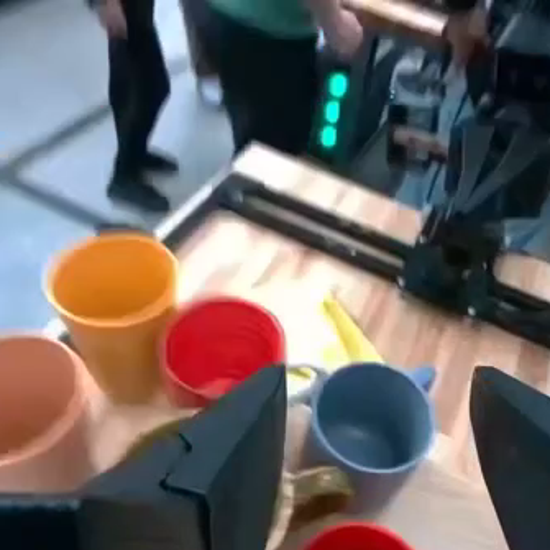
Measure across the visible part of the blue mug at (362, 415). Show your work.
Real size ≈ 10.3 cm
Edges: (362, 363), (362, 511)
Size in the image = 511 - 363 = 148 px
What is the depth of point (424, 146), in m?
0.406
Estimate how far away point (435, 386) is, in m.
0.686
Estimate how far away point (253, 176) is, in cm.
88.1
